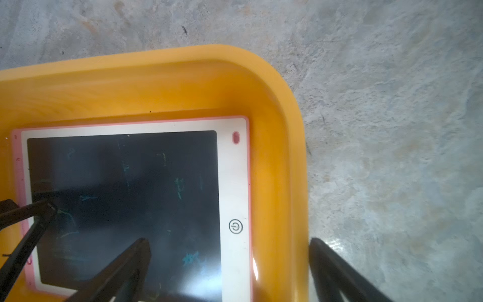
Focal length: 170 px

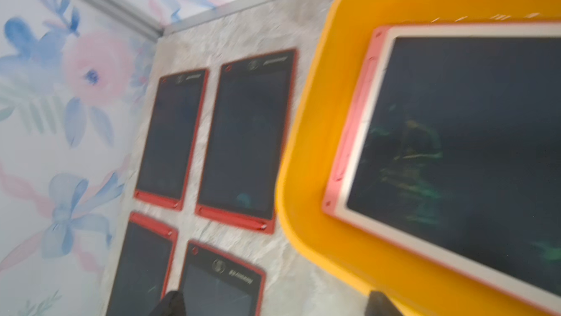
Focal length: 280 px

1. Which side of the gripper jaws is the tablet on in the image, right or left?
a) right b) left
a) right
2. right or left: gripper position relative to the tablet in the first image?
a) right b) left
a) right
